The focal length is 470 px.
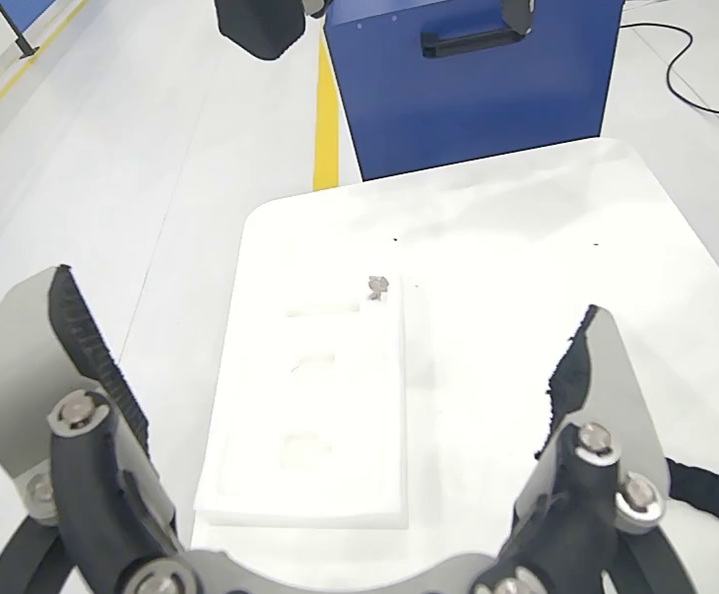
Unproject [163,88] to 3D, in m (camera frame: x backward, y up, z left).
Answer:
(-2.549, 1.173, 1.098)

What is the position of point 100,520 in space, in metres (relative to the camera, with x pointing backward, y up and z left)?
(-0.068, -0.034, 0.039)

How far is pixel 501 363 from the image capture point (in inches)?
20.47

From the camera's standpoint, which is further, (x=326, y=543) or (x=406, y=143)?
(x=406, y=143)

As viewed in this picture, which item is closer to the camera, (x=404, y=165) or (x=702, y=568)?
(x=702, y=568)

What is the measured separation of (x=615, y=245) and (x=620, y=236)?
0.02 m

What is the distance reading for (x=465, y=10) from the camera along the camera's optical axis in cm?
63.0

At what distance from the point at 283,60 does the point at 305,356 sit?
2.32m

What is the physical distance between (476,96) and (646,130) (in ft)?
3.87

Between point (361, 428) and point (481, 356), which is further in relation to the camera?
point (481, 356)

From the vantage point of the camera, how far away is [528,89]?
711 millimetres

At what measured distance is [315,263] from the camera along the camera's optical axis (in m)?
0.67

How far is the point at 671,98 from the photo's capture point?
163.5 centimetres

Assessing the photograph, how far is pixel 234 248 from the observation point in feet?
5.35

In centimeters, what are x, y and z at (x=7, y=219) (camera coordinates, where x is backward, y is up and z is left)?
(-208.1, 36.3, 164.7)

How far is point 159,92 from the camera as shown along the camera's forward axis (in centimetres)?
252.9

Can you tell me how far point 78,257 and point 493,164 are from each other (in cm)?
169.2

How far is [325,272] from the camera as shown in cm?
65.7

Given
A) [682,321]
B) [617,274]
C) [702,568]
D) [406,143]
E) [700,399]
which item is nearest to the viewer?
[702,568]

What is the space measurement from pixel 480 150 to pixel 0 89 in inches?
155.56

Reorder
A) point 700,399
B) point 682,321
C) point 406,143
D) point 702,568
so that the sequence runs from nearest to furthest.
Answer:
point 702,568, point 700,399, point 682,321, point 406,143

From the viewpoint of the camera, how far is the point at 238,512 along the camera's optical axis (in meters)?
0.44

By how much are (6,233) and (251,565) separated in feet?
7.33
